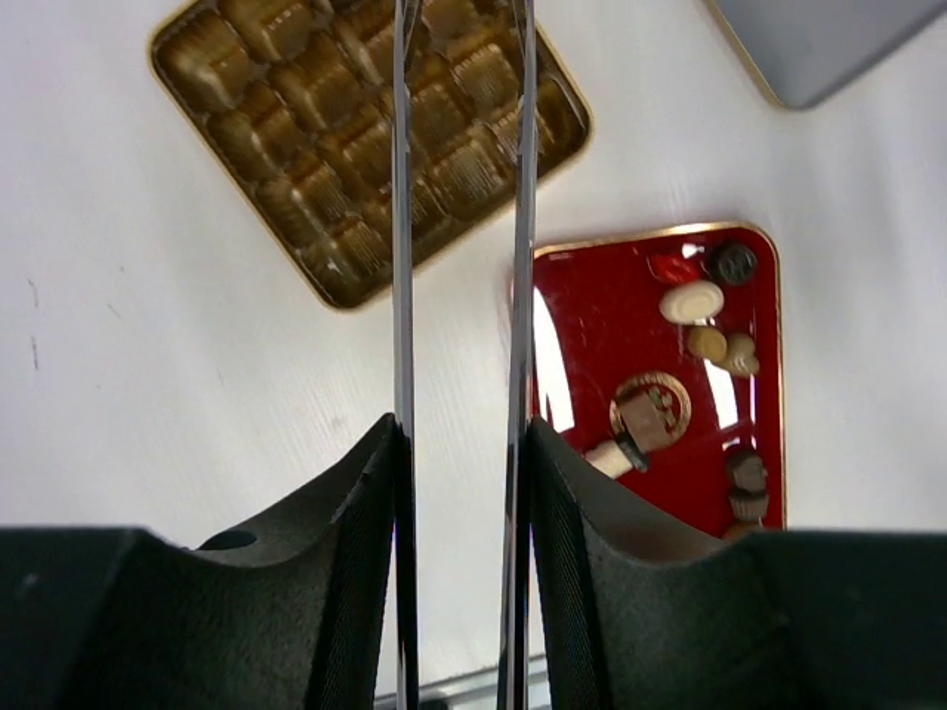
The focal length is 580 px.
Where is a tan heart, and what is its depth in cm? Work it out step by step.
Pixel: (742, 361)
Edges: (734, 375), (750, 337)
Size in the image = sqrt((750 - 734)**2 + (375 - 337)**2) = 41 px
Physical size ~ 2.7 cm
Distance from the camera = focal length * physical size / size in the image = 580 * 2.7 / 41 = 38.2 cm
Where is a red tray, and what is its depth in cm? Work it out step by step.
Pixel: (602, 333)
Edges: (534, 382), (781, 377)
Size in the image = sqrt((781 - 534)**2 + (382 - 377)**2) = 247 px
Physical size ~ 16.0 cm
Distance from the camera = focal length * physical size / size in the image = 580 * 16.0 / 247 = 37.6 cm
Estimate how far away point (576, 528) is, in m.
0.08
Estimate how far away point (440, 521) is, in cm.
41.6
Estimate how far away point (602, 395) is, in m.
0.39
